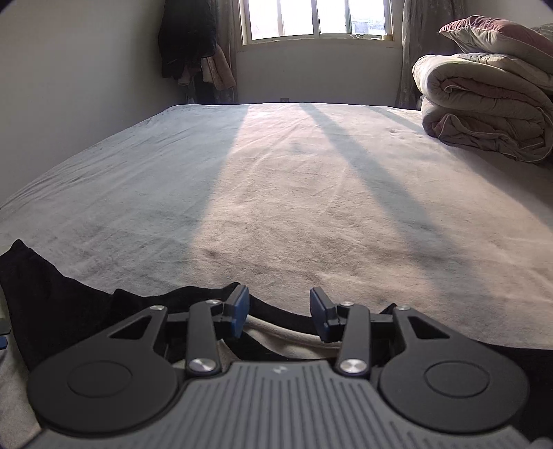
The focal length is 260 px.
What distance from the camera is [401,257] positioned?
0.846 ft

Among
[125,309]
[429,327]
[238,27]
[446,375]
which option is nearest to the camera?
[446,375]

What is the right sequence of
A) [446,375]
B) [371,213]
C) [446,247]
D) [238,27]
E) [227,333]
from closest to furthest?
[446,375] → [227,333] → [446,247] → [371,213] → [238,27]

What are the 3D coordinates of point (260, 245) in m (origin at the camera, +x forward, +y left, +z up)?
(0.293, 0.020, -0.018)

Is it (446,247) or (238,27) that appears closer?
(446,247)

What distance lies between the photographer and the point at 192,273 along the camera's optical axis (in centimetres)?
26.1

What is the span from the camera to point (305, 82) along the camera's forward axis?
6.642 ft

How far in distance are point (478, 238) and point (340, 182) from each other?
0.776ft

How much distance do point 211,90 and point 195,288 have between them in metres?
2.441

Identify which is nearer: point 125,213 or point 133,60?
point 125,213

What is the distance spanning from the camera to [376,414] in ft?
0.133

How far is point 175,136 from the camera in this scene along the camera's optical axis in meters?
0.820

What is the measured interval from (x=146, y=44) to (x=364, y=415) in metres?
2.591

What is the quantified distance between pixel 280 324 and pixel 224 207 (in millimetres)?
220

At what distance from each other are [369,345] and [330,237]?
0.231 m

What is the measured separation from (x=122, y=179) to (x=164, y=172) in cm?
11.9

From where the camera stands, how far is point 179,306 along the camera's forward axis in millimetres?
190

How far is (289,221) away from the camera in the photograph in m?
0.329

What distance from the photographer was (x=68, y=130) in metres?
1.227

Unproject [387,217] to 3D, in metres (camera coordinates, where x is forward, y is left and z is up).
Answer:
(0.319, -0.145, 0.016)

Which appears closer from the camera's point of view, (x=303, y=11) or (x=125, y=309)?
(x=125, y=309)

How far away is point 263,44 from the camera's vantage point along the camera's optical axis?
75.58 inches

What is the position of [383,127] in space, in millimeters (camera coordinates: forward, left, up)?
(728, -336, 326)
